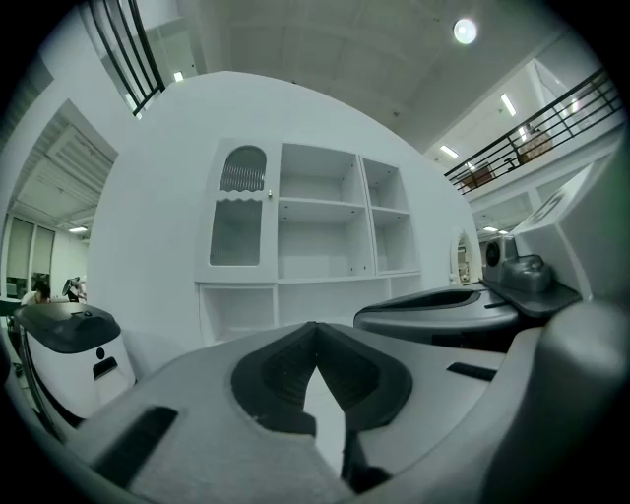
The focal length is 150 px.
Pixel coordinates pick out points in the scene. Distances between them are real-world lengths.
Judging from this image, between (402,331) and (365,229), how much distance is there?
620mm

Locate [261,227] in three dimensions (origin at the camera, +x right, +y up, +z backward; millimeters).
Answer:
(-192, 80, -514)

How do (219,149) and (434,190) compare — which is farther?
(434,190)

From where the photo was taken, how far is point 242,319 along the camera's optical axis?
2.133 ft

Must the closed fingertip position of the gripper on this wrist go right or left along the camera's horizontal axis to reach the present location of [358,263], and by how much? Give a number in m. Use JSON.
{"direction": "right", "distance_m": 0.207}

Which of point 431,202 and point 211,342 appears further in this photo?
point 431,202

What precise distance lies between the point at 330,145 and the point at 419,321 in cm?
122.4

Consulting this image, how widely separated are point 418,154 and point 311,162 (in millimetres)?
1431

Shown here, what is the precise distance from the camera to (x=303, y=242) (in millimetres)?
797

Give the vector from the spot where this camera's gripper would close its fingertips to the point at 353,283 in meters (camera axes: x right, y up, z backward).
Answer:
(0.219, -0.145, -0.735)

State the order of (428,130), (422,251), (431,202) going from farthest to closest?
1. (428,130)
2. (431,202)
3. (422,251)

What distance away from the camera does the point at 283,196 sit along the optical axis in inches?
32.12

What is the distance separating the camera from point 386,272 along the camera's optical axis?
0.61m

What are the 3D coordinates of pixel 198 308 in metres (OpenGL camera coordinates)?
(-0.413, -0.208, -0.429)

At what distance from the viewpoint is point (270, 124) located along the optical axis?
0.90m

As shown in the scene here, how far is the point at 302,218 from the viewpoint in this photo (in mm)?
755

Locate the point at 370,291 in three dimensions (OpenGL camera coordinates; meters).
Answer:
(0.339, -0.256, -0.861)

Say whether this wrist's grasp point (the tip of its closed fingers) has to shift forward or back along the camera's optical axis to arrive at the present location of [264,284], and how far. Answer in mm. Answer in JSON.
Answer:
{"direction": "forward", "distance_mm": 386}

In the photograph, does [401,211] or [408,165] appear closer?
[401,211]

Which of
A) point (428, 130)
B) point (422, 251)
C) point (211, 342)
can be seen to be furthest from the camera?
point (428, 130)

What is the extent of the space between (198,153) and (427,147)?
5.01 meters

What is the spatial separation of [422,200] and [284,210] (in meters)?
1.22

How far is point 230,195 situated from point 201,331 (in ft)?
1.69

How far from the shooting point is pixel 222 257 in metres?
0.47

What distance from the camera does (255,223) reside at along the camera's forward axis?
516mm

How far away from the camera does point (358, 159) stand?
69.5 cm

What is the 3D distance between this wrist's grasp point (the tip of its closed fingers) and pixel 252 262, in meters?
0.44
